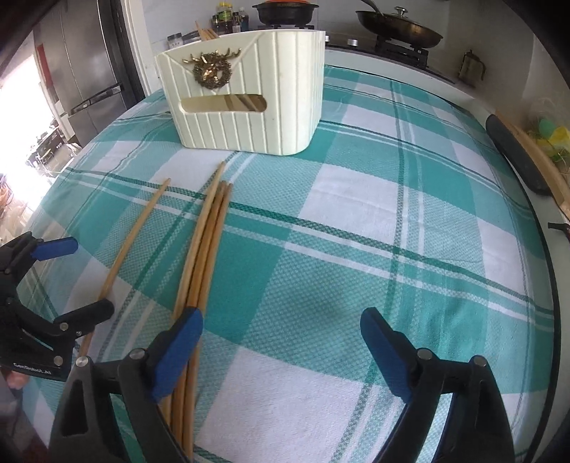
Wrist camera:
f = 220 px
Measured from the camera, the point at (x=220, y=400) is 9.9cm away.
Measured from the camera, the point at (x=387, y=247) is 14.7cm away.
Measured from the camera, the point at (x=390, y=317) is 12.0cm away.
